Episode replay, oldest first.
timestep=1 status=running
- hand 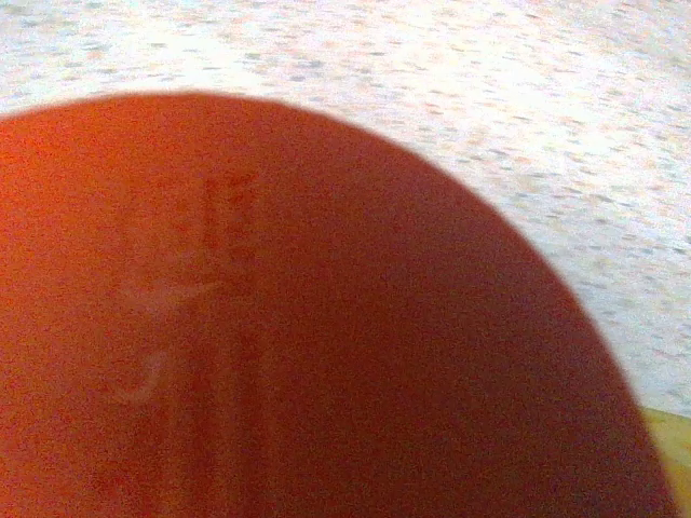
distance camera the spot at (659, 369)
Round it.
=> It's roughly 14 cm from the lens.
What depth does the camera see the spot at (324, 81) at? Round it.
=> That's 18 cm.
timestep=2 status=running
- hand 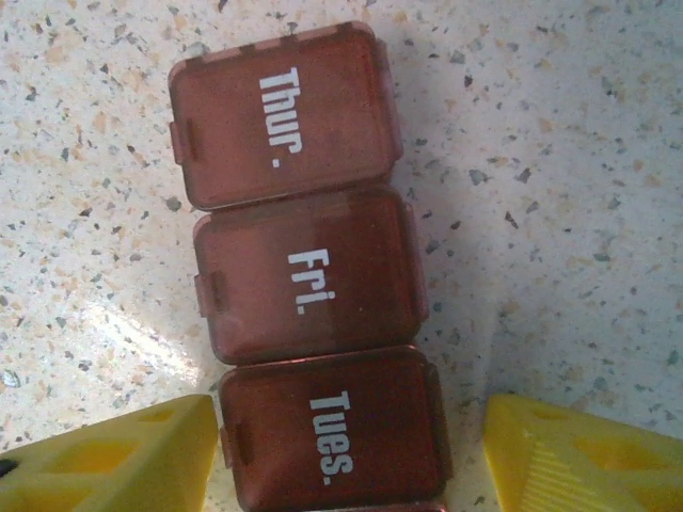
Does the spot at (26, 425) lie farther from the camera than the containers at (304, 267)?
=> Yes
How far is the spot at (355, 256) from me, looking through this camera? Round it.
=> Maybe 8 cm.
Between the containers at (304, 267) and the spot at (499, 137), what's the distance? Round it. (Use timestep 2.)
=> I'd say 5 cm.
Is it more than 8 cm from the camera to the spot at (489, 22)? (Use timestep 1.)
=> Yes
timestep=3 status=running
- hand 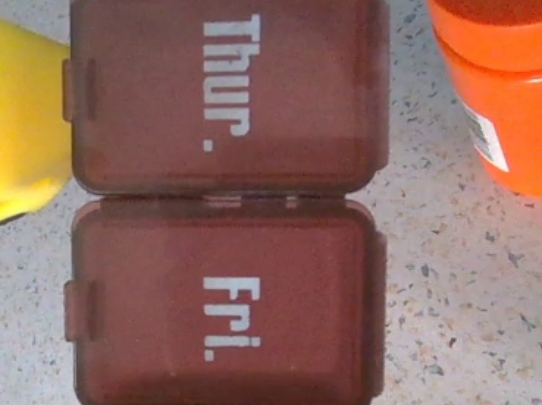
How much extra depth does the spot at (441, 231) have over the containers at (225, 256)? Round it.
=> The spot at (441, 231) sits 16 cm further back.
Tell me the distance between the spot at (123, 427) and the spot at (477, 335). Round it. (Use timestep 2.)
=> 7 cm or so.
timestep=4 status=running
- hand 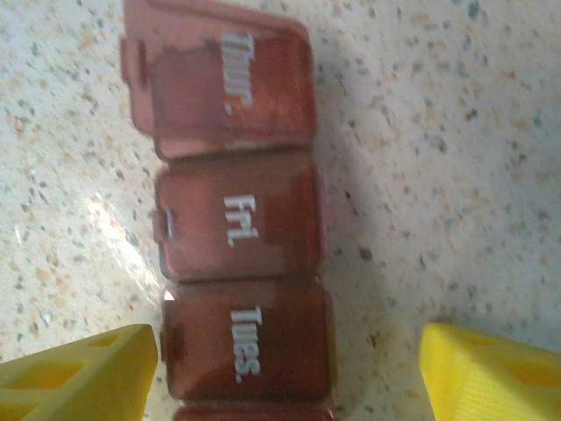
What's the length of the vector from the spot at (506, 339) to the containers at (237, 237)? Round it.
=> Roughly 7 cm in a straight line.
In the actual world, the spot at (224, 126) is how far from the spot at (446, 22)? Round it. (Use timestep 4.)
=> Roughly 7 cm in a straight line.
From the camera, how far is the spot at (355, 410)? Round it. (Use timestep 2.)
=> Estimated at 8 cm.
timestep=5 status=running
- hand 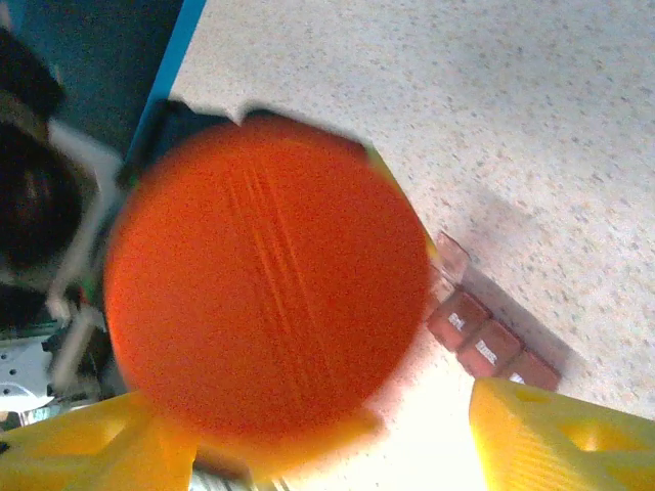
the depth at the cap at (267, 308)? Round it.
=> Close to 6 cm.
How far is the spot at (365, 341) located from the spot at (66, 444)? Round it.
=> I get 5 cm.
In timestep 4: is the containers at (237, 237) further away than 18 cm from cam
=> No
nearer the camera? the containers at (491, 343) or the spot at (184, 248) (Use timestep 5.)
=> The spot at (184, 248) sits closer.
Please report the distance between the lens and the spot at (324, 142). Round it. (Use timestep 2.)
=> Somewhere near 8 cm.
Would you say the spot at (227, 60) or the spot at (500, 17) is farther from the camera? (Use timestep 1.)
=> Farther: the spot at (500, 17)
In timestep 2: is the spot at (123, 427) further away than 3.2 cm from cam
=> Yes
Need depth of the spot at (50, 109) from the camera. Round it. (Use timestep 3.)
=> 8 cm or so.
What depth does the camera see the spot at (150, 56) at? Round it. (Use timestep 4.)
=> Looks like 8 cm.
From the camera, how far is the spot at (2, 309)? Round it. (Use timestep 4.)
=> Maybe 11 cm.
